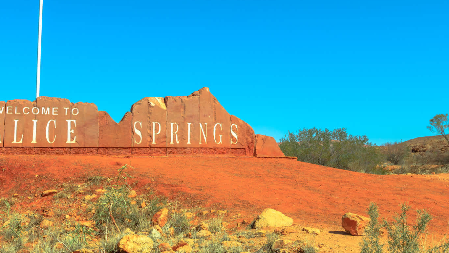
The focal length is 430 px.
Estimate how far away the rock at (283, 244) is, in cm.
563.3
